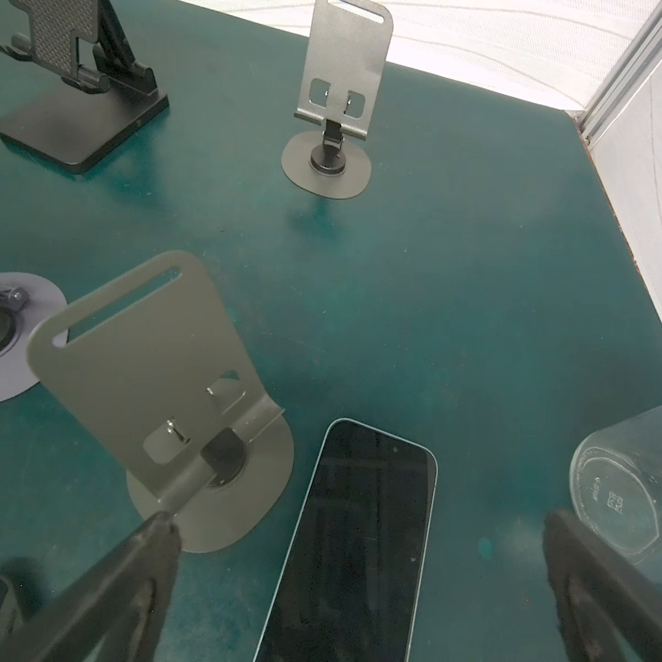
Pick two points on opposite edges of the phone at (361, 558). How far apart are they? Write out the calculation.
True span ~ 7.2 cm
Edge pixels: (293, 537), (420, 577)
Apparent span = sqrt((420 - 293)**2 + (577 - 537)**2) = 133 px
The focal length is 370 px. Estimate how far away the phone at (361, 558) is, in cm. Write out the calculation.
Depth = focal length * true span / apparent span = 370 * 7.2 / 133 = 20.0 cm
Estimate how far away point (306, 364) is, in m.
0.251
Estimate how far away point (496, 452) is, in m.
0.252
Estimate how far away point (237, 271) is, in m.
0.274
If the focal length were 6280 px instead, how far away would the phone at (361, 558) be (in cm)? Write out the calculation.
Depth = focal length * true span / apparent span = 6280 * 7.2 / 133 = 340.0 cm
